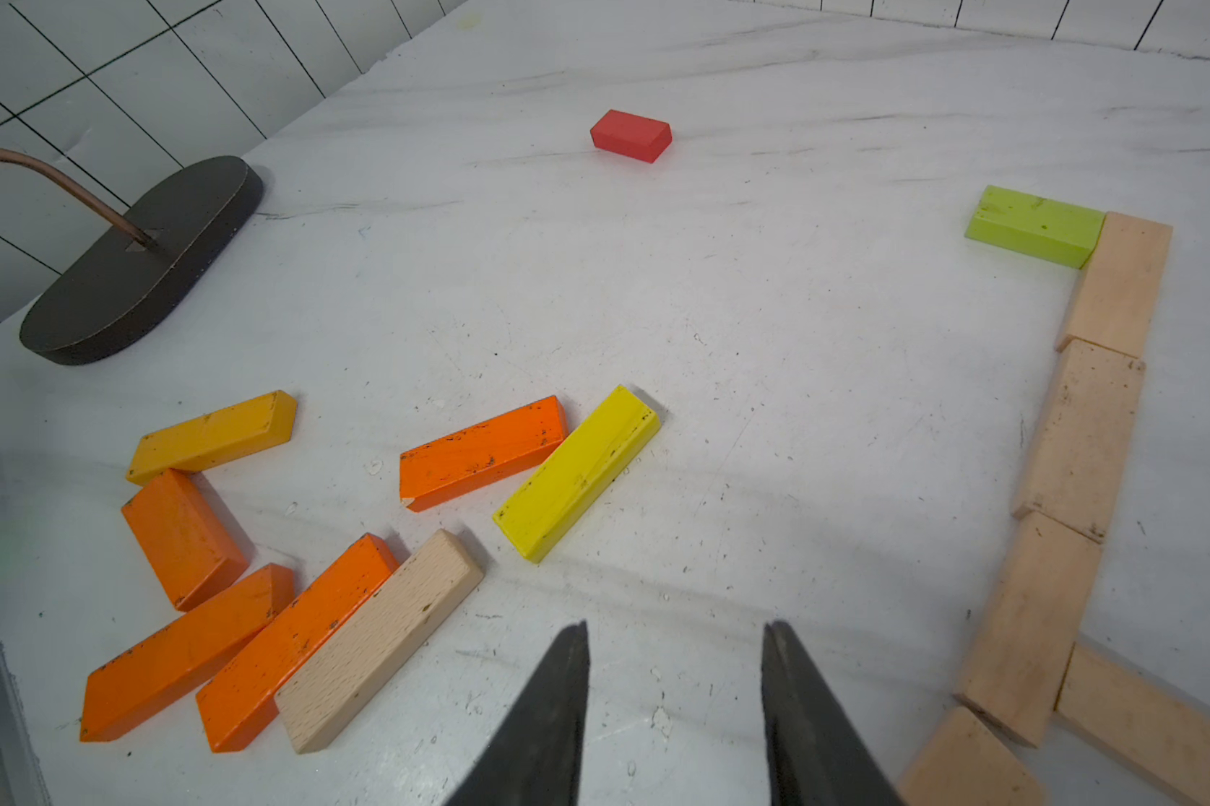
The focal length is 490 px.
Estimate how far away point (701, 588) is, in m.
0.215
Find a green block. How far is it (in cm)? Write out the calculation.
Location: (1036, 226)
Edges: (1027, 255), (1042, 198)
Size in pixels = sqrt((1042 - 1027)^2 + (255 - 198)^2) = 59 px
Actual size ≈ 3.2 cm
Depth = focal length * actual size / size in pixels = 490 * 3.2 / 59 = 26.6 cm
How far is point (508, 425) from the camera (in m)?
0.263
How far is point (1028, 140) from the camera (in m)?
0.323
